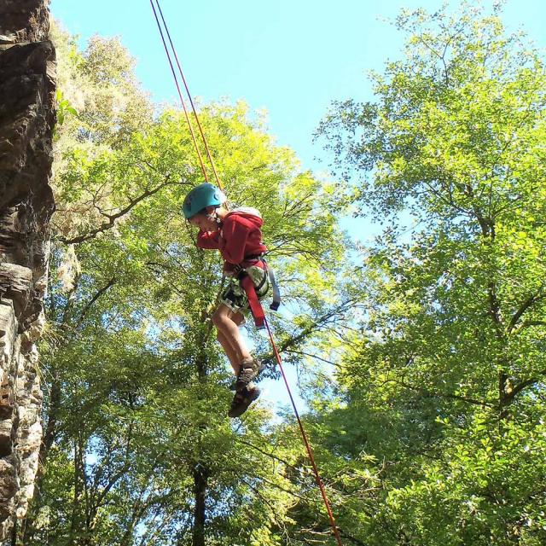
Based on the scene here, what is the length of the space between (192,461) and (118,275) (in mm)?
4335

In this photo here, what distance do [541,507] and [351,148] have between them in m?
9.36

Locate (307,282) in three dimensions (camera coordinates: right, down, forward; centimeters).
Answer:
(83, 23, 1459)

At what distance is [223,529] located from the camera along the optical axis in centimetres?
1248

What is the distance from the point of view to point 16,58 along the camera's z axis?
236 inches

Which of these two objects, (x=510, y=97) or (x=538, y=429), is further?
(x=510, y=97)

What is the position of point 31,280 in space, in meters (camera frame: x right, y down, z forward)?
(-2.35, 0.07, 5.91)

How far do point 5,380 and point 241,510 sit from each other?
24.5 ft

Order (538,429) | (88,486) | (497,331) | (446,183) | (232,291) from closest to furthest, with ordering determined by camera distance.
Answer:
(232,291), (538,429), (497,331), (446,183), (88,486)

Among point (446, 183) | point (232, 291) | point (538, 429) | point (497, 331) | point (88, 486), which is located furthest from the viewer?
point (88, 486)

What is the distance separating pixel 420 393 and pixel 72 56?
8407 mm

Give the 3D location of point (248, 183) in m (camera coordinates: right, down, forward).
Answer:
(-0.53, -1.94, 13.27)

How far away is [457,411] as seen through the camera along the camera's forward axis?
1048 cm

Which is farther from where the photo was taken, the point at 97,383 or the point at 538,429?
the point at 97,383

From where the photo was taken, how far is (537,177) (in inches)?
404

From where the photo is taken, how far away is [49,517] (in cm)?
1322

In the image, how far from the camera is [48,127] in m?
6.33

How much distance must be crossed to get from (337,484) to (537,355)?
193 inches

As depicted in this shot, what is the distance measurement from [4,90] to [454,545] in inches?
297

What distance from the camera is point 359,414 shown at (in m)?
12.8

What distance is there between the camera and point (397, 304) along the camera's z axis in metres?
12.1

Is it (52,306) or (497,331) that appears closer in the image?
(497,331)

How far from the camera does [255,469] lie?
459 inches
